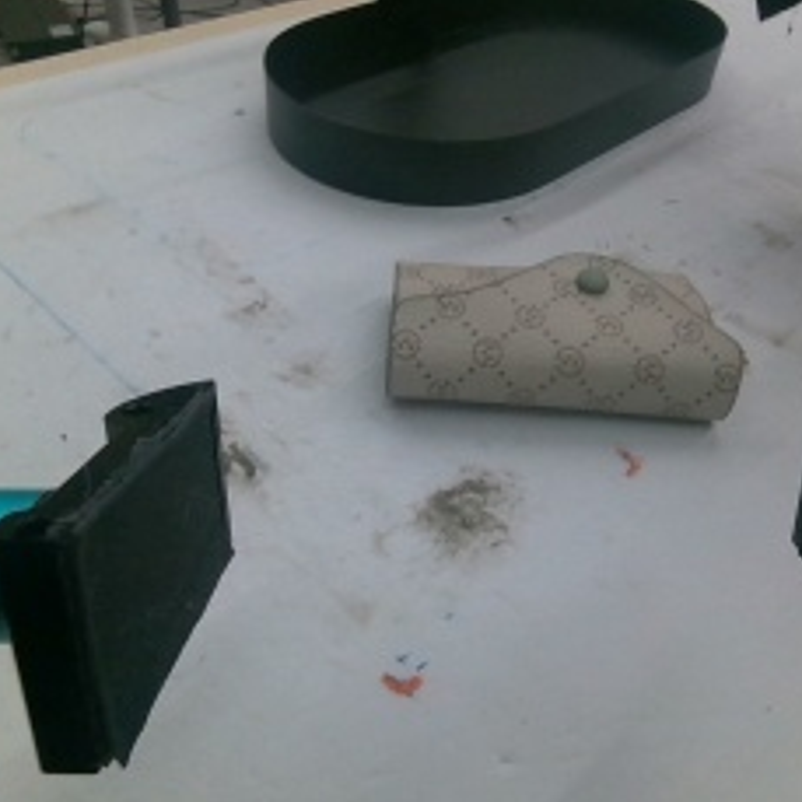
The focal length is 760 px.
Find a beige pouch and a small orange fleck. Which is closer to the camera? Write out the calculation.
Beige pouch: at (583, 334), depth ≈ 22.9 cm
Small orange fleck: at (404, 688), depth ≈ 17.2 cm
Comparison: 17.2 < 22.9
Closer: small orange fleck
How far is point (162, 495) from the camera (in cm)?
8.3
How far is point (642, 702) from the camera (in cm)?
17.5
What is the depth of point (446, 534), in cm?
20.5
